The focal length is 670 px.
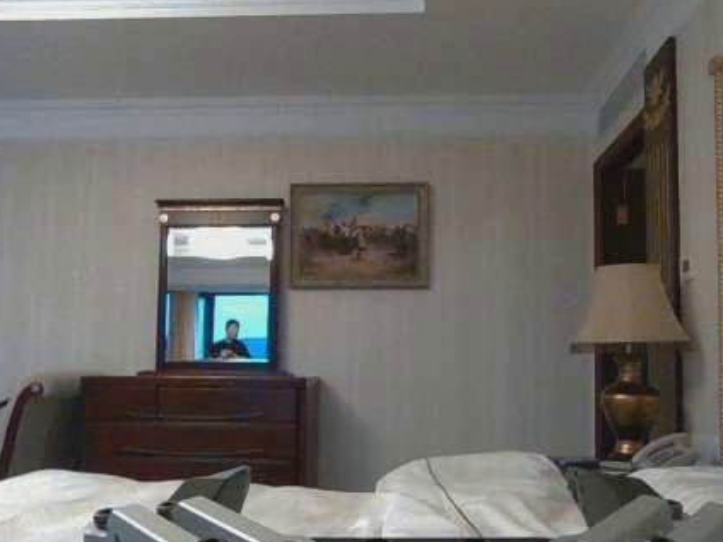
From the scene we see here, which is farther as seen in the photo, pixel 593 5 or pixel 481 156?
pixel 481 156

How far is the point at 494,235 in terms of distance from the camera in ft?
12.165

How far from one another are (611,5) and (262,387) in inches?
90.25

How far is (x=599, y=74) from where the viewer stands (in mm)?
3503

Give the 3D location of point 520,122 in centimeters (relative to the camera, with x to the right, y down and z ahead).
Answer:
(88.8, -82.5, 378.6)

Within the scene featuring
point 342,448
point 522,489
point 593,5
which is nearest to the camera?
point 522,489

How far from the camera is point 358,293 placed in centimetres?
371.4

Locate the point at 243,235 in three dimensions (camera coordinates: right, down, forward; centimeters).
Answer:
(-65.2, -19.4, 376.6)

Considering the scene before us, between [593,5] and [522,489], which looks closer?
[522,489]

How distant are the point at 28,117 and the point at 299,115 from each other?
62.22 inches

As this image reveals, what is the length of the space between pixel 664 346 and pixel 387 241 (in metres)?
1.794

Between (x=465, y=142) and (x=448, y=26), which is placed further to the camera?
(x=465, y=142)

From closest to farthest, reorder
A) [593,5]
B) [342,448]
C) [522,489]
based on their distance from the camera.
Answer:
[522,489], [593,5], [342,448]

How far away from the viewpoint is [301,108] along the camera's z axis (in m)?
3.878

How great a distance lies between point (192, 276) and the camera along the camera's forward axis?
3.754 m

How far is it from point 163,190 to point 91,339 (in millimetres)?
930

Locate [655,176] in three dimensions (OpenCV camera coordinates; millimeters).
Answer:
(1200, -382, 2731)

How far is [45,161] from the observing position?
3933mm

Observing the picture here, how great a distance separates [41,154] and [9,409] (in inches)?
62.37

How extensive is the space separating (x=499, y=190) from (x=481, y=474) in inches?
95.74

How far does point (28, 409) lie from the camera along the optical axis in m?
3.068

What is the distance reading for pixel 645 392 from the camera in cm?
228.7

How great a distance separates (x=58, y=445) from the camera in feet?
10.995
